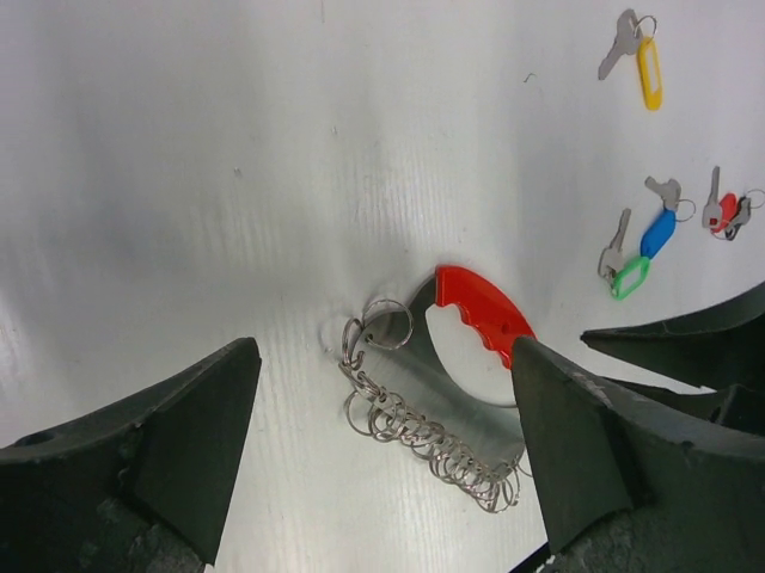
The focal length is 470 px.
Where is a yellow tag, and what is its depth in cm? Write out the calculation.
Pixel: (647, 53)
Endpoints: (644, 38), (655, 110)
Apparent size = √((655 - 644)² + (110 - 38)²) = 73 px
Physical size ≈ 4.8 cm
Depth = focal length × physical size / apparent size = 470 × 4.8 / 73 = 30.9 cm
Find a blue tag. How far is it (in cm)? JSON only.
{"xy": [660, 232], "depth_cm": 34.6}
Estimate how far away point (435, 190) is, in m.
0.22
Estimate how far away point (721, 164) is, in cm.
40.1
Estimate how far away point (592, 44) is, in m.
0.27
